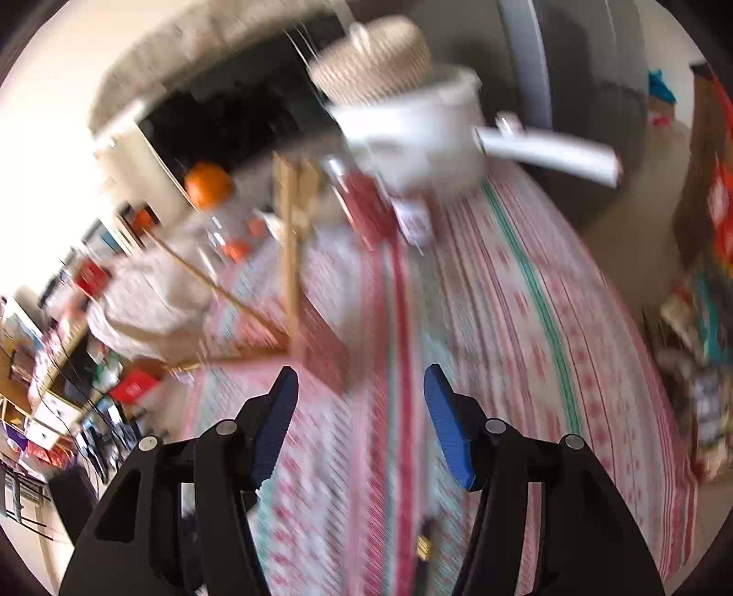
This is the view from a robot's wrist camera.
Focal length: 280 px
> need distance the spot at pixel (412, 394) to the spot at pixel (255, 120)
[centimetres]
Approximately 55cm.
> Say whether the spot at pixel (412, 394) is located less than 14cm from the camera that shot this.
Nope.
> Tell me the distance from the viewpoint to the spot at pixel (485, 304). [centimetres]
Approximately 29cm.
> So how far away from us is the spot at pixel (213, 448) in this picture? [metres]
Approximately 0.06m.
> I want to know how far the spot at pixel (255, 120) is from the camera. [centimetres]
Approximately 45cm.
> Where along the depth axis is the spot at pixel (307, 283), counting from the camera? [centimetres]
Approximately 41cm.
